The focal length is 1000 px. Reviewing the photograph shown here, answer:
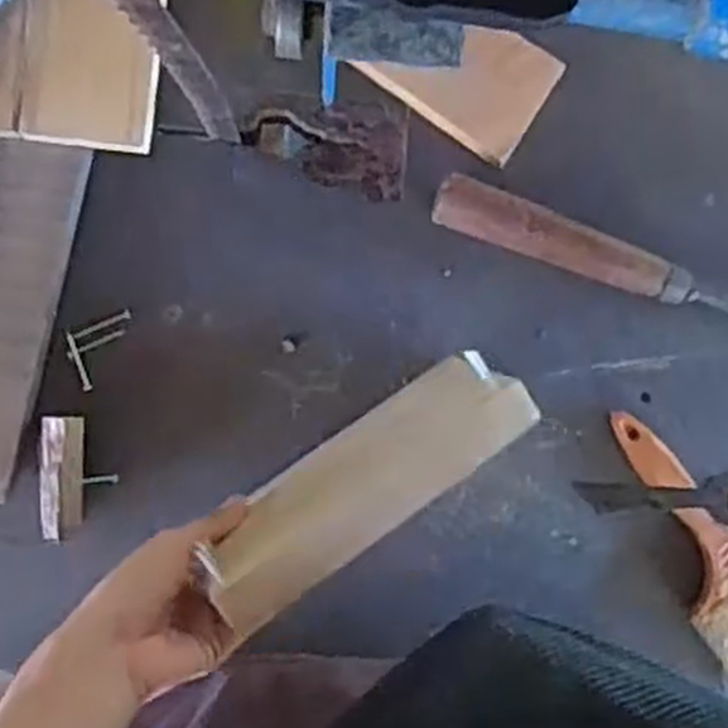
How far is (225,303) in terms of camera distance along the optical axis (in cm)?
60.0

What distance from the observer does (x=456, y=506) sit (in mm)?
602

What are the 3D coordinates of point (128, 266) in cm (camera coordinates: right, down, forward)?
(-13.7, -5.6, 59.2)

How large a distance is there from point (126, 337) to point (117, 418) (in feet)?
0.156

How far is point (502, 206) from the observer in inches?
23.36

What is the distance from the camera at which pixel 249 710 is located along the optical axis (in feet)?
1.630

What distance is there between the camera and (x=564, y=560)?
1.989 feet

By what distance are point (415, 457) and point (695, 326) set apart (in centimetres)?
22.4

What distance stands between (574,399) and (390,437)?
14.0 centimetres

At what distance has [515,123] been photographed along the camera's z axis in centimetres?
61.2

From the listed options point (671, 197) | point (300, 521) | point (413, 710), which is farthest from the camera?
point (671, 197)

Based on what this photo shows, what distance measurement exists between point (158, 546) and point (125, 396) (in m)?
0.124

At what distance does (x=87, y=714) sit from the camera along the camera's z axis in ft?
1.452

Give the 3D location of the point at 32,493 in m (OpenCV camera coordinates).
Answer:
(-0.190, 0.075, 0.581)

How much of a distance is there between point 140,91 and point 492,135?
0.209 meters

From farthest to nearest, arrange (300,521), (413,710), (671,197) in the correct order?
(671,197) > (300,521) > (413,710)

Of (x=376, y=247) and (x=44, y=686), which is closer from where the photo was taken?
(x=44, y=686)

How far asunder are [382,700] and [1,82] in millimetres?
391

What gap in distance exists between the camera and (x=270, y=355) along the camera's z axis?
0.601m

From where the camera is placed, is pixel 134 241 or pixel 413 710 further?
pixel 134 241

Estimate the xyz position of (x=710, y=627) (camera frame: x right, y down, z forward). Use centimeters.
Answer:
(21.1, 16.0, 59.9)

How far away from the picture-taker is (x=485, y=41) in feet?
1.987

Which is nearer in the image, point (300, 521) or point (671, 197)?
point (300, 521)
